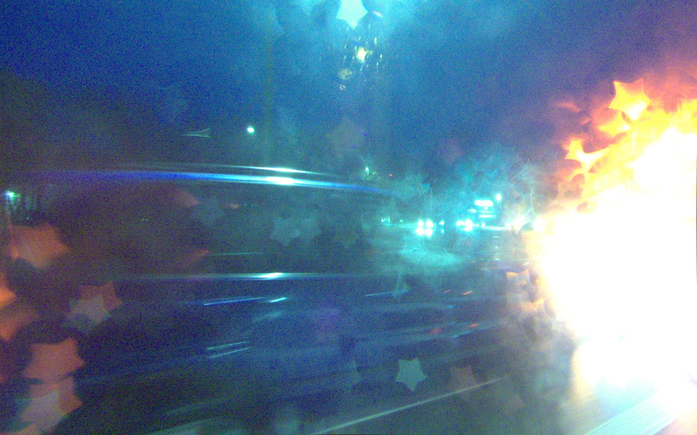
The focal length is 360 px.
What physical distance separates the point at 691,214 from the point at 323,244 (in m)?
13.0

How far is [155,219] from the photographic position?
5.30 feet

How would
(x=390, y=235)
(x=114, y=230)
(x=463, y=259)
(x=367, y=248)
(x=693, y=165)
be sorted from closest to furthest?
1. (x=114, y=230)
2. (x=367, y=248)
3. (x=390, y=235)
4. (x=463, y=259)
5. (x=693, y=165)

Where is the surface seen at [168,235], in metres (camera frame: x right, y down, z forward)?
(-0.84, 0.07, 1.65)

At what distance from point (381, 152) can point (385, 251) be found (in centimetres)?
389

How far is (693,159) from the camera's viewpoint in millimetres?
10396

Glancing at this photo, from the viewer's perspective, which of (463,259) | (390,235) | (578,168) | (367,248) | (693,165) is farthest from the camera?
(578,168)

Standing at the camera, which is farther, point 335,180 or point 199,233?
point 335,180

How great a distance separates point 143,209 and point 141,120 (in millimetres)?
389

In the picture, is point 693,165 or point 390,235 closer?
point 390,235

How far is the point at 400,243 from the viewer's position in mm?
2375

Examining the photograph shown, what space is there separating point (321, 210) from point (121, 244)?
3.28ft

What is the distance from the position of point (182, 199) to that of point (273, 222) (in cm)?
44

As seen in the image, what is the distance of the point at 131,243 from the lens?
5.17 feet

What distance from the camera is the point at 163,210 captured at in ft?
5.45

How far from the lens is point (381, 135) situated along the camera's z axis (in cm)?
577

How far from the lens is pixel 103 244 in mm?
1539

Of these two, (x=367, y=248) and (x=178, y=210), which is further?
(x=367, y=248)

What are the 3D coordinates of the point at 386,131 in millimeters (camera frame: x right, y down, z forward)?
(566, -1380, 5779)

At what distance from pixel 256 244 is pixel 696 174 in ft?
44.5

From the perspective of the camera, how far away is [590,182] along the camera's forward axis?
97.3 feet

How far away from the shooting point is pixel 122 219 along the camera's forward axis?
1.60m

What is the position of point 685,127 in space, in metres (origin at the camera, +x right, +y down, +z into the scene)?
(9.66, -2.58, 10.32)
